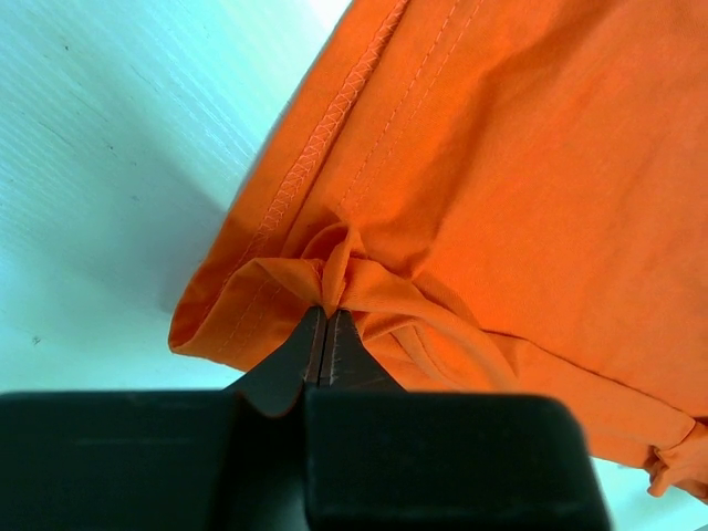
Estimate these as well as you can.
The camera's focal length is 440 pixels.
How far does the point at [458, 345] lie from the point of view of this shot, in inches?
about 8.1 inches
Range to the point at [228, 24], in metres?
about 0.119 metres
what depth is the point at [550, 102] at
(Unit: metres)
about 0.143 metres
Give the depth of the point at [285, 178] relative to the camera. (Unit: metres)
about 0.150 metres
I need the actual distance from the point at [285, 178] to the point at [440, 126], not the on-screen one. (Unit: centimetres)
about 5.7 centimetres
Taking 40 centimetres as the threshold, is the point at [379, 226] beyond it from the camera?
no
